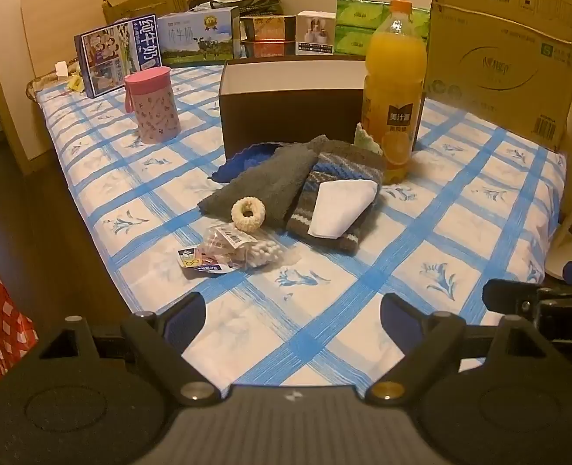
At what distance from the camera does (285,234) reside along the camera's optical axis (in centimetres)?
40.6

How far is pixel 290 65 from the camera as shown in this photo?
0.650 m

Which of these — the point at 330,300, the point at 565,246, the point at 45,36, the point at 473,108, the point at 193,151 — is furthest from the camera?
the point at 45,36

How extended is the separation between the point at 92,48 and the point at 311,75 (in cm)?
70.8

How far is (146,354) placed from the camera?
0.070 metres

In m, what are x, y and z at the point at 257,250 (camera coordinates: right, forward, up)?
(-0.030, 0.349, -0.019)

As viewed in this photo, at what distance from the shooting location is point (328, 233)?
365 mm

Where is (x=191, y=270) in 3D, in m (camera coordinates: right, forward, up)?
(-0.109, 0.364, -0.044)

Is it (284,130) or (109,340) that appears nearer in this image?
(109,340)

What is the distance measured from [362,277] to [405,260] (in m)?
0.062

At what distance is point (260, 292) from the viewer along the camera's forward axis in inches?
13.45

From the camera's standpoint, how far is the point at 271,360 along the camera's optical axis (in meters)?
0.285

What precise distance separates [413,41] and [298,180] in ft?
0.812

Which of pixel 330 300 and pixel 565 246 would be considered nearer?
pixel 330 300

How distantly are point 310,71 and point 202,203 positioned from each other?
43.5cm

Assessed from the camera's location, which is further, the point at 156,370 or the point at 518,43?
the point at 518,43

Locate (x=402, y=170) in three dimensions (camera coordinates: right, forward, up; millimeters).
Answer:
(183, 481, 96)

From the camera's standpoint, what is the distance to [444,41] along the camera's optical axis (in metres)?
0.650

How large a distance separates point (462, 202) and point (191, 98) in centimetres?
68.0

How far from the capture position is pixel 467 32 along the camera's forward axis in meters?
0.588

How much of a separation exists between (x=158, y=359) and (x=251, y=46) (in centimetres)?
110.9

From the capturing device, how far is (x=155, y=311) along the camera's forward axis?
320 mm

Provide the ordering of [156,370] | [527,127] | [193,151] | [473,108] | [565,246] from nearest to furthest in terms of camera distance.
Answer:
[156,370], [193,151], [527,127], [473,108], [565,246]
